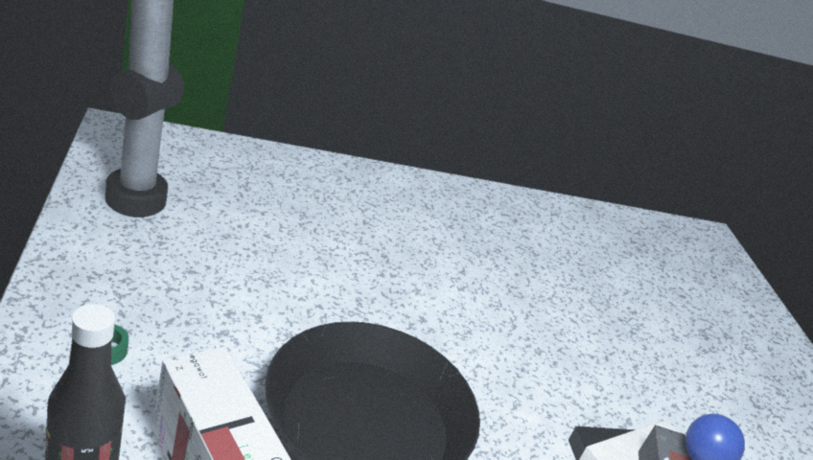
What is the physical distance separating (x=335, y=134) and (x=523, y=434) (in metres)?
2.198

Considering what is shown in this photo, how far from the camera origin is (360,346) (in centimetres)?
99.5

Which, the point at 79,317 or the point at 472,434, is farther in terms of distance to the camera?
the point at 472,434

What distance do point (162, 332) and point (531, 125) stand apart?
2.829 metres

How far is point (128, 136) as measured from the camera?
1065 mm

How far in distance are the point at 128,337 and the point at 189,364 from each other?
0.499 feet

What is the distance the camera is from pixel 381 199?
4.328 feet

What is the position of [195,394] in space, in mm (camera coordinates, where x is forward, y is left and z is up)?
(765, 195, -152)

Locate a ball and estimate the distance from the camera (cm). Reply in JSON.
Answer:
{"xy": [714, 439], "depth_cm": 81.2}

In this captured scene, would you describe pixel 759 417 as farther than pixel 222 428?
Yes

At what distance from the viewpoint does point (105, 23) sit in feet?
10.820

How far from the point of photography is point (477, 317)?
113.8 cm

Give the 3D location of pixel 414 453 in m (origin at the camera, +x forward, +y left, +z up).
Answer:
(0.904, -0.009, -0.244)

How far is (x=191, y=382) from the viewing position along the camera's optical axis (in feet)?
2.544

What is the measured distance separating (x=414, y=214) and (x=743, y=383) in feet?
1.780

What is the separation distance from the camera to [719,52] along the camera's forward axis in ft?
17.487

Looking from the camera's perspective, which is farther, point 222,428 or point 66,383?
point 222,428

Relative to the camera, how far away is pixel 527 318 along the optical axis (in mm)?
1166
